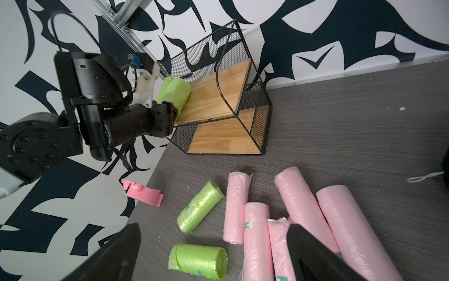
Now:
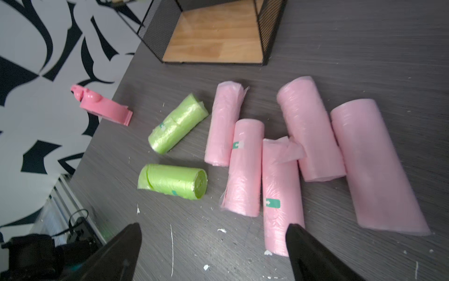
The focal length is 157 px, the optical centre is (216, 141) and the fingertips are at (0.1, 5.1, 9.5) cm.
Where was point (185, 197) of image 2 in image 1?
[209, 277]
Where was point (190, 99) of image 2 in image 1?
[209, 185]
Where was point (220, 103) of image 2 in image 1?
[232, 189]
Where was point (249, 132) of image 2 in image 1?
[256, 214]
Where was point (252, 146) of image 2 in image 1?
[260, 226]
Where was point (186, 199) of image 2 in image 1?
[209, 279]
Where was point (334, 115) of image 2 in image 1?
[319, 197]
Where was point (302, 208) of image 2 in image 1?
out of view
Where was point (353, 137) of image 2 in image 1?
[337, 216]
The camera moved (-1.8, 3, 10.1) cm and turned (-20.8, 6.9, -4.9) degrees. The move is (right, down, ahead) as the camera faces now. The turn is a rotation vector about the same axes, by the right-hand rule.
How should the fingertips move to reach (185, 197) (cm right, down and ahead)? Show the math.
Match in image 1: (209, 277)
Lens distortion: small
With the camera's turn undone = (209, 277) rotated by (20.8, -6.9, 4.9) degrees = (186, 198)
Parallax in x = 186 - 185 = 1 px, too small to triangulate
Depth ≈ 27.5 cm
Right of the camera ≈ -5.3 cm
Down from the camera ≈ 9.0 cm
From the fingertips = (right, down, depth) - fingertips = (-5.3, 9.0, 27.5) - (0.1, 5.1, 9.5) = (-5.4, 3.9, 18.0) cm
Would closing now pinch that exact spot? no
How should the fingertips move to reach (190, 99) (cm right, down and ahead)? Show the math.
Match in image 1: (209, 185)
Lens distortion: small, but non-square pixels can throw off triangulation
Depth ≈ 31.1 cm
Right of the camera ≈ -5.0 cm
Down from the camera ≈ -7.9 cm
From the fingertips = (right, down, depth) - fingertips = (-5.0, -7.9, 31.1) - (0.1, 5.1, 9.5) = (-5.1, -13.0, 21.6) cm
Would closing now pinch that exact spot? no
